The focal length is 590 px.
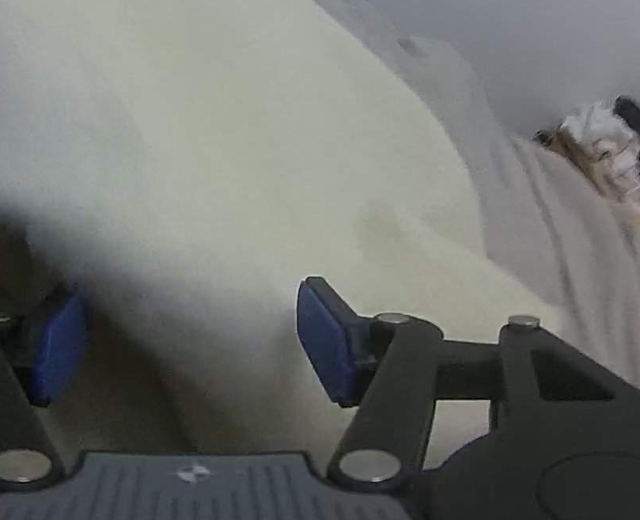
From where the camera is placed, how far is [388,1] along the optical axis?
45.15 inches

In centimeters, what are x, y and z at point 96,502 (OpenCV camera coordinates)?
(-2.3, 2.8, 5.8)

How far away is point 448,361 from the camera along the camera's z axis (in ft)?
0.321

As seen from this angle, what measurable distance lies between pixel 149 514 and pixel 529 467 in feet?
0.146

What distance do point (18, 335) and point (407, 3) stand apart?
1.215 metres

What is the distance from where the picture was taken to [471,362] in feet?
0.321

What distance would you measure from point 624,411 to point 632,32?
1.362 meters

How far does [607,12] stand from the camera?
3.668 feet

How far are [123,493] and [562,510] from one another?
5.0cm

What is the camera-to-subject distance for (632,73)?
1191 mm

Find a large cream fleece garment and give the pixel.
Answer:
(214,99)

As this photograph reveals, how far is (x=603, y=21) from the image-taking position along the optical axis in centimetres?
113.3

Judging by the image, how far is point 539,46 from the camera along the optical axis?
118.7 centimetres

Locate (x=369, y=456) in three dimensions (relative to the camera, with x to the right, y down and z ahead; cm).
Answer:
(0.7, 2.4, 7.0)

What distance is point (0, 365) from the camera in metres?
0.080
